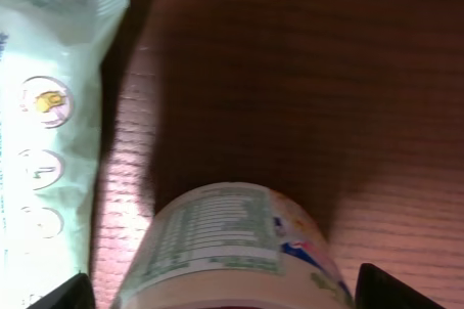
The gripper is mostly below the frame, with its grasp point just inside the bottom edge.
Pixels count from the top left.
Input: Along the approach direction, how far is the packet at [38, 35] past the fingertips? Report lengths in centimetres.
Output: 1.2 centimetres in the pointing direction.
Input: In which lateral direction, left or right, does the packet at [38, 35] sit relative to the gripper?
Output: Confirmed: left.
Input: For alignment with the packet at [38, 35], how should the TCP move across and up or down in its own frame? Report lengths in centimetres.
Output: It's 4.2 centimetres left and 6.9 centimetres up in the gripper's frame.
